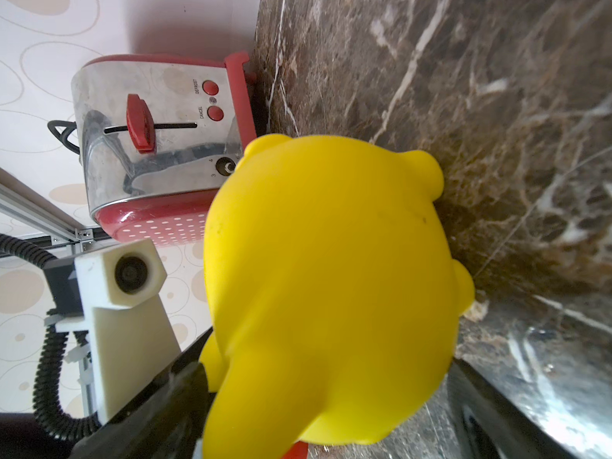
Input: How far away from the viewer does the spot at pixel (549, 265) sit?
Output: 81 mm
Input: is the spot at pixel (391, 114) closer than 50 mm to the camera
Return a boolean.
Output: false
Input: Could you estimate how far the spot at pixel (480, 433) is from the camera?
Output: 76 mm
